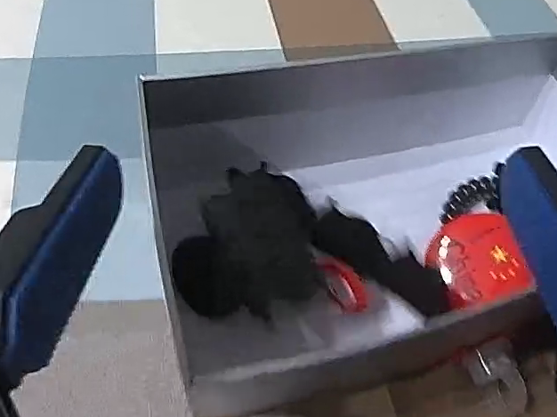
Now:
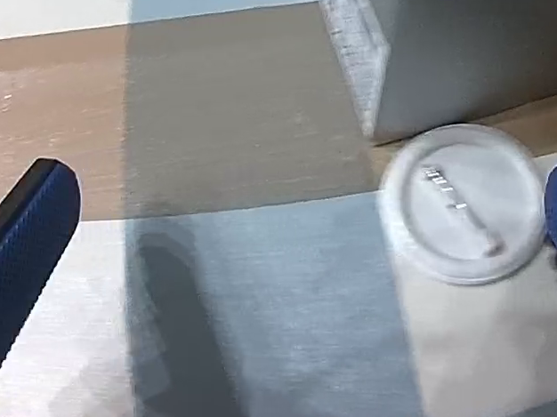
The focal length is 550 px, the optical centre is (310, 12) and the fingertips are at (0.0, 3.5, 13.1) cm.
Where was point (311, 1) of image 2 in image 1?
[156, 297]
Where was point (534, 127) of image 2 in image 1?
[344, 413]
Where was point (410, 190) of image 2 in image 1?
out of view
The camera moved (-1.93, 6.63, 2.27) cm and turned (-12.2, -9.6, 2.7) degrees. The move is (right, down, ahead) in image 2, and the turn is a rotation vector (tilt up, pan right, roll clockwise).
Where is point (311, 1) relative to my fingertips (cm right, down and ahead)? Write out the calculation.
Match in image 1: (156, 297)
Lens distortion: too large to triangulate
Depth by eye ≈ 16.8 cm
Right of the camera = (x - centre x) · depth / focal length = (311 - 310) · 16.8 / 550 = 0.0 cm
Down from the camera = (y - centre y) · depth / focal length = (1 - 12) · 16.8 / 550 = -0.3 cm
Offset = (right, down, depth) - fingertips = (0.0, -0.3, 16.8) - (0.0, 3.5, 13.1) = (0.0, -3.8, 3.7) cm
Is that point where the fingertips would close? no
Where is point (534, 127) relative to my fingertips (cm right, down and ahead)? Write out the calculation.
Match in image 1: (344, 413)
Lens distortion: too large to triangulate
Depth by eye ≈ 14.0 cm
Right of the camera ≈ 6.2 cm
Down from the camera ≈ 3.2 cm
Offset = (right, down, depth) - fingertips = (6.2, 3.2, 14.0) - (0.0, 3.5, 13.1) = (6.2, -0.3, 0.9) cm
Is that point where the fingertips would close? no
